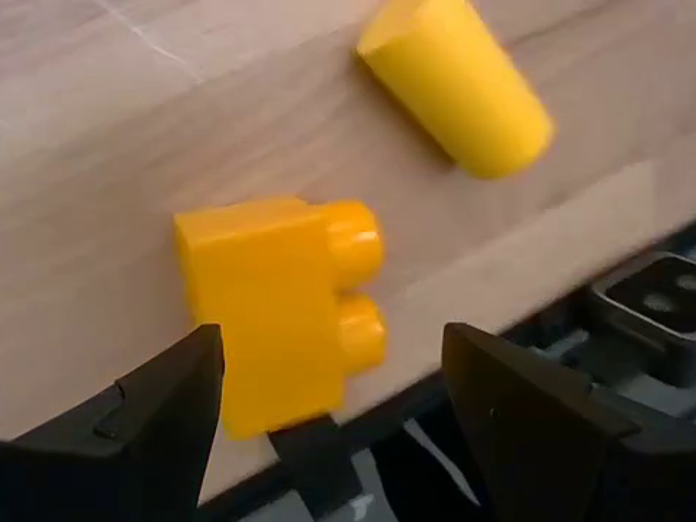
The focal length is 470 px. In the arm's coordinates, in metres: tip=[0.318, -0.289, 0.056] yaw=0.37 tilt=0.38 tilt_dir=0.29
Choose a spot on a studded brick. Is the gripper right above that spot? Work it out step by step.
Studded brick: at (279, 308)
Where the gripper would land: (295, 310)
Offset right in the image ≈ -0.005 m
Offset up in the image ≈ 0.002 m
Image right, in the arm's axes = (cos(yaw), sin(yaw)) = (cos(0.37), sin(0.37)) = (0.932, 0.362)
Image up, in the arm's axes = (-sin(yaw), cos(yaw)) = (-0.362, 0.932)
Move = offset right · image right + offset up · image up = -0.005 · (0.932, 0.362) + 0.002 · (-0.362, 0.932) = (-0.005, 0.000) m
New position = tip + move = (0.318, -0.289) + (-0.005, 0.000) = (0.313, -0.289) m
Distance to move = √((-0.005)² + 0.000²) = 0.005 m
Lined up (within 0.02 m)? 0.005 < 0.02, so yes
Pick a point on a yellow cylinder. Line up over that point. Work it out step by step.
Yellow cylinder: at (456, 84)
Where the gripper would land: (295, 310)
Offset right in the image ≈ 0.050 m
Offset up in the image ≈ 0.057 m
Image right, in the arm's axes = (cos(yaw), sin(yaw)) = (cos(0.37), sin(0.37)) = (0.932, 0.362)
Image up, in the arm's axes = (-sin(yaw), cos(yaw)) = (-0.362, 0.932)
Move = offset right · image right + offset up · image up = 0.050 · (0.932, 0.362) + 0.057 · (-0.362, 0.932) = (0.026, 0.071) m
New position = tip + move = (0.318, -0.289) + (0.026, 0.071) = (0.344, -0.218) m
Distance to move = √(0.026² + 0.071²) = 0.076 m
Lined up before moving (within 0.02 m)? 0.076 ≥ 0.02, so no
